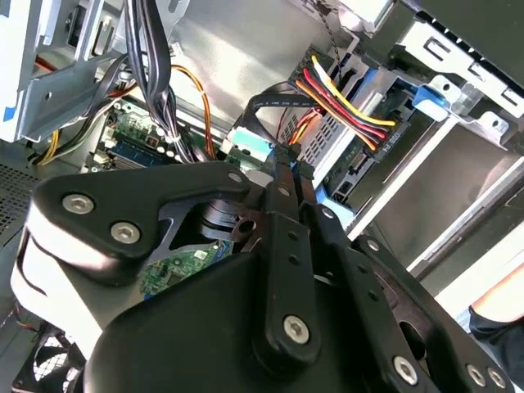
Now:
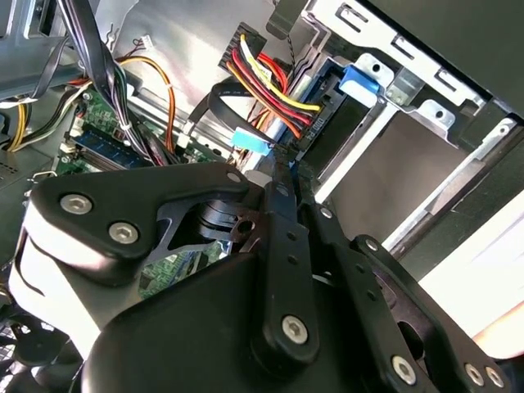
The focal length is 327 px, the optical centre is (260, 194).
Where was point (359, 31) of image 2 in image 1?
[442, 60]
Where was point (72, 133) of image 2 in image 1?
[107, 145]
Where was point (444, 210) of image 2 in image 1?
[498, 205]
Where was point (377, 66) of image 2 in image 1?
[447, 86]
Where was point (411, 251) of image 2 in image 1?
[468, 241]
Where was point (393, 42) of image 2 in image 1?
[469, 68]
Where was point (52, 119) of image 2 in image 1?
[82, 130]
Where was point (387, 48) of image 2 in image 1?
[464, 73]
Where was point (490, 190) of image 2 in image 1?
out of view
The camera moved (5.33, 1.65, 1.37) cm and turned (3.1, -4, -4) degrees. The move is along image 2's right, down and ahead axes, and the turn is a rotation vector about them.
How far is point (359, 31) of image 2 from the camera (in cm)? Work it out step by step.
Same point in image 1: (442, 60)
Lens distortion: small
With the camera's turn undone = (442, 60) rotated by (-3.1, 4, 4) degrees = (478, 89)
Shift in x = 478 - 359 = 119 px
Pixels from centre = 478 - 260 = 218 px
Depth = (focal length · move right - pixels from centre · move ahead) / shift = (327 · 5.33 - 218 · 1.37) / 119 = (1742.91 - 298.66) / 119 = 1444.25 / 119 = 12.1 cm
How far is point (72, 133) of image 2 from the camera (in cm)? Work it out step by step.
Same point in image 1: (107, 145)
Lens distortion: small
With the camera's turn undone = (107, 145) rotated by (-3.1, 4, 4) degrees = (138, 155)
Shift in x = 138 - 72 = 66 px
Pixels from centre = 138 - 260 = -122 px
Depth = (focal length · move right - pixels from centre · move ahead) / shift = (327 · 5.33 - (-122) · 1.37) / 66 = (1742.91 - (-167.14)) / 66 = 1910.05 / 66 = 28.9 cm
